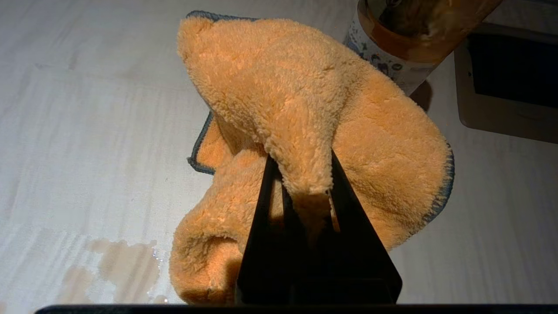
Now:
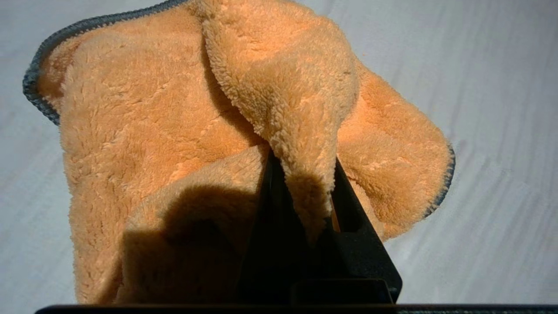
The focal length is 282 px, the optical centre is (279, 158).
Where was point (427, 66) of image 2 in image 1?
[111, 198]
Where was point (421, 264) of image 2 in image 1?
out of view
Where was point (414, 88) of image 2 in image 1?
[100, 223]
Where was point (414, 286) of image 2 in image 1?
out of view
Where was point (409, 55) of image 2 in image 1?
[93, 196]
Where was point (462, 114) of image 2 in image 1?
[147, 225]
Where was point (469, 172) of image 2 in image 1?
[157, 275]
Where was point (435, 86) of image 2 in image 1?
[119, 212]
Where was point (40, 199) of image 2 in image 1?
out of view
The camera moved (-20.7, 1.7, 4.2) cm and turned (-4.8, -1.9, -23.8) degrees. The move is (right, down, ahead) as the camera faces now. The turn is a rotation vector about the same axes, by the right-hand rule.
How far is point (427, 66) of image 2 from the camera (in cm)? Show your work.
Same point in image 1: (111, 198)
Lens distortion: small
With the camera's turn undone = (111, 198) rotated by (4.8, 1.9, 23.8) degrees = (126, 106)
Shift in x = 126 - 427 = -301 px
Pixels from centre = 126 - 279 = -153 px
Depth = (focal length · move right - pixels from centre · move ahead) / shift = (282 · (-20.7) - (-153) · 4.2) / (-301) = (-5837.4 - (-642.6)) / (-301) = -5194.8 / (-301) = 17.3 cm
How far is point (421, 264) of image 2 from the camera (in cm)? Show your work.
Same point in image 1: out of view, so can't triangulate
Depth ≈ 14.1 cm
